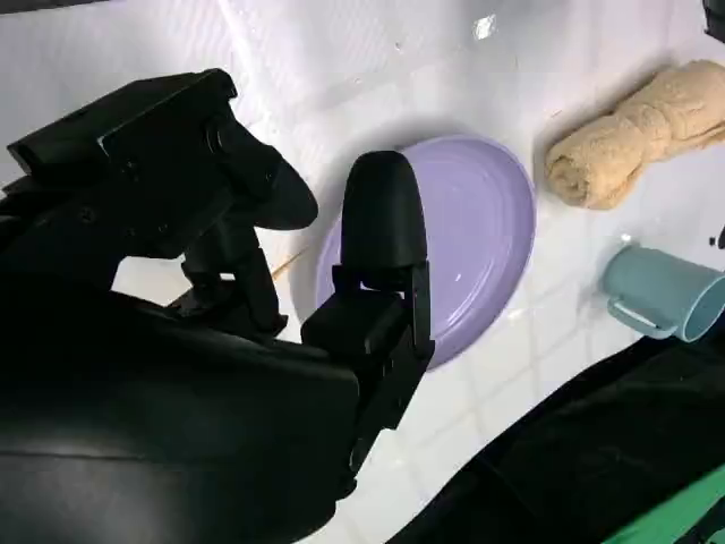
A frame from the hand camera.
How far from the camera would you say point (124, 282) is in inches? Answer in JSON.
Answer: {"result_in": 9.9}
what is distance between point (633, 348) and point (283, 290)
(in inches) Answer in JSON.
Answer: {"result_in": 29.2}
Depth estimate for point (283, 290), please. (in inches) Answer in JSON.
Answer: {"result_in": 12.2}
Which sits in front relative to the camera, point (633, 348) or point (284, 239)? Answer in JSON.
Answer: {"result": "point (284, 239)"}
